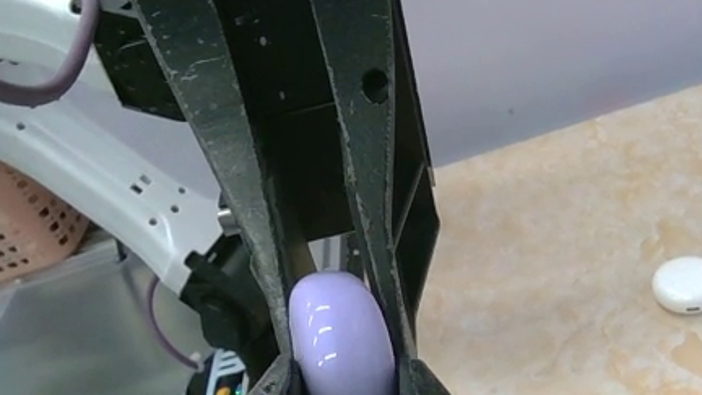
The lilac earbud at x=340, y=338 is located 0.6 in from the end effector's fingertips.
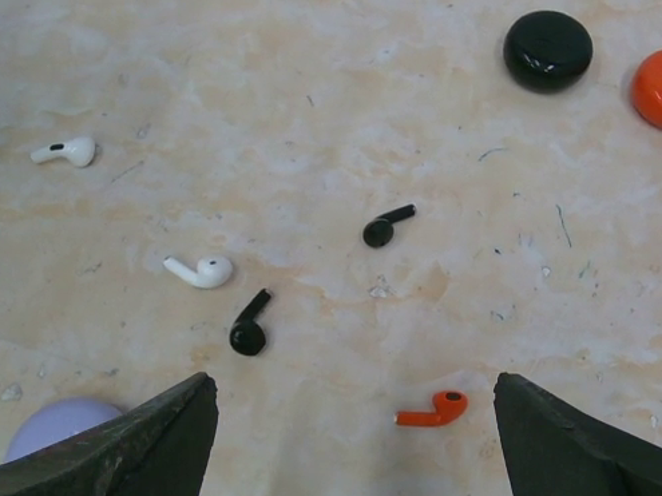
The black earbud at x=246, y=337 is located 4.0 in from the end effector's fingertips.
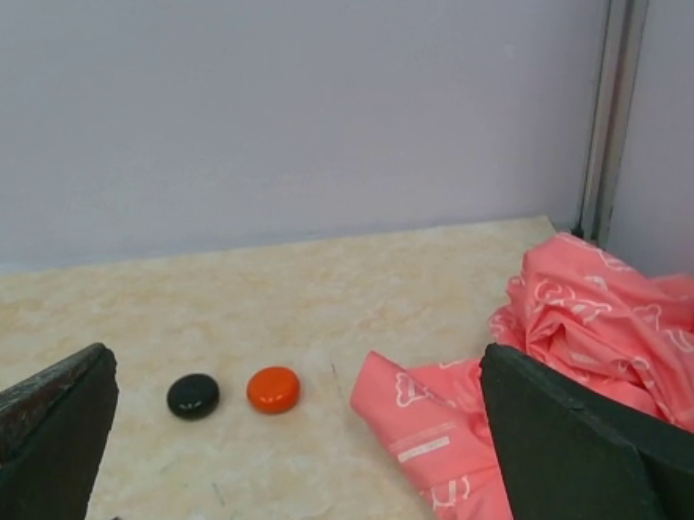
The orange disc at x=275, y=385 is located 16.3 in from the end effector's fingertips.
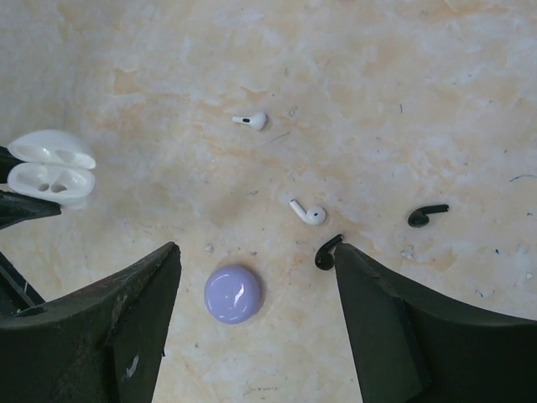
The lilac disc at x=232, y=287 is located 5.5 in from the end effector's fingertips.
